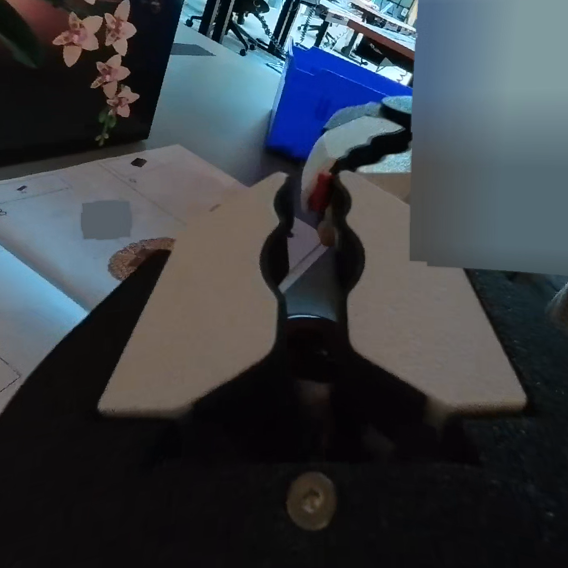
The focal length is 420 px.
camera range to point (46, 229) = 0.252 metres.
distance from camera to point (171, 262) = 0.094 metres.
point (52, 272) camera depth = 0.233 metres.
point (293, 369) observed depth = 0.223 metres.
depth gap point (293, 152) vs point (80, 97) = 0.164 metres.
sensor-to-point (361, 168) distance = 0.150 metres.
